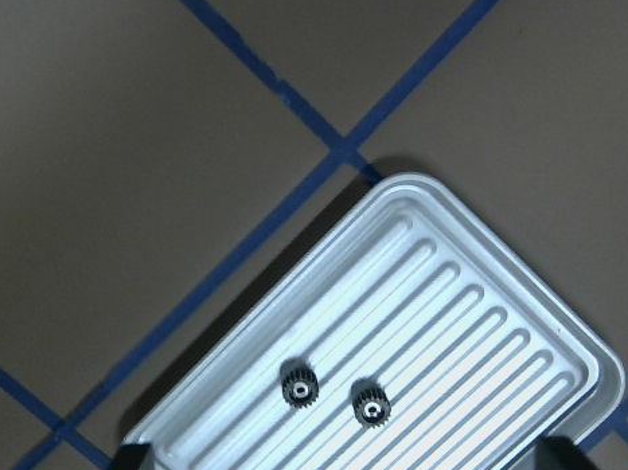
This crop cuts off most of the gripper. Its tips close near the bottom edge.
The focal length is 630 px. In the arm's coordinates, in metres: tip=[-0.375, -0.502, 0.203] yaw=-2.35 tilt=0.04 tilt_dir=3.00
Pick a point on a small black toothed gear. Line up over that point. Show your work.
Small black toothed gear: pixel (299, 383)
Going straight down, the gripper lands at: (307, 280)
Error right in the picture: about -0.007 m
Error up in the picture: about -0.059 m
Picture right, in the arm's axes = (cos(yaw), sin(yaw)) = (cos(-2.35), sin(-2.35)) = (-0.703, -0.711)
Picture up, in the arm's axes = (-sin(yaw), cos(yaw)) = (0.711, -0.703)
Move = error right * picture right + error up * picture up = -0.007 * (-0.703, -0.711) + (-0.059) * (0.711, -0.703) = (-0.037, 0.046) m
Goal = tip + move = (-0.375, -0.502) + (-0.037, 0.046) = (-0.412, -0.456) m
Distance to move = sqrt((-0.037)^2 + 0.046^2) = 0.059 m
Lined up to begin with (within 0.02 m)? 0.059 >= 0.02, so no
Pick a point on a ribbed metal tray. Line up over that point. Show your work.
Ribbed metal tray: pixel (409, 300)
Going straight down, the gripper lands at: (307, 280)
Error right in the picture: about 0.059 m
Error up in the picture: about -0.014 m
Picture right, in the arm's axes = (cos(yaw), sin(yaw)) = (cos(-2.35), sin(-2.35)) = (-0.703, -0.711)
Picture up, in the arm's axes = (-sin(yaw), cos(yaw)) = (0.711, -0.703)
Move = error right * picture right + error up * picture up = 0.059 * (-0.703, -0.711) + (-0.014) * (0.711, -0.703) = (-0.051, -0.032) m
Goal = tip + move = (-0.375, -0.502) + (-0.051, -0.032) = (-0.426, -0.534) m
Distance to move = sqrt((-0.051)^2 + (-0.032)^2) = 0.060 m
Lined up to begin with (within 0.02 m)? 0.060 >= 0.02, so no
